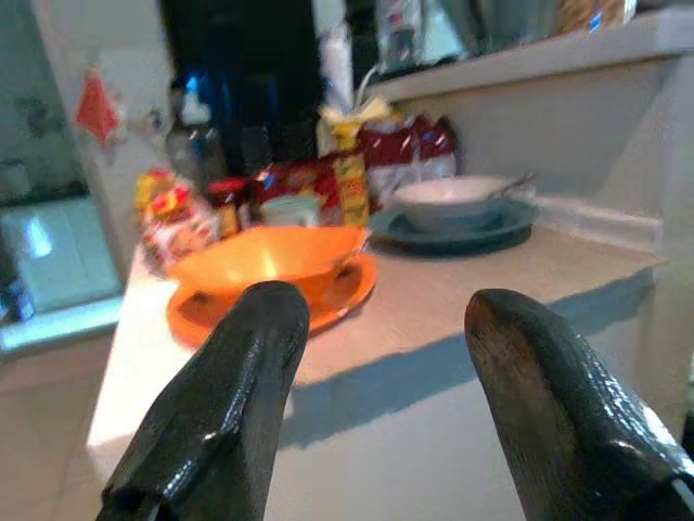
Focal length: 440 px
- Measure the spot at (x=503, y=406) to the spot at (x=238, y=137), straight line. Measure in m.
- 0.821 m
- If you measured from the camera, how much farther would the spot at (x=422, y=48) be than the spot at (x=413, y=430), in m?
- 0.484 m
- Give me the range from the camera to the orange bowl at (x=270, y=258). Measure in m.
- 0.508 m
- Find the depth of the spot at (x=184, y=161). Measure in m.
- 0.716 m
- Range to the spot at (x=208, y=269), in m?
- 0.460 m
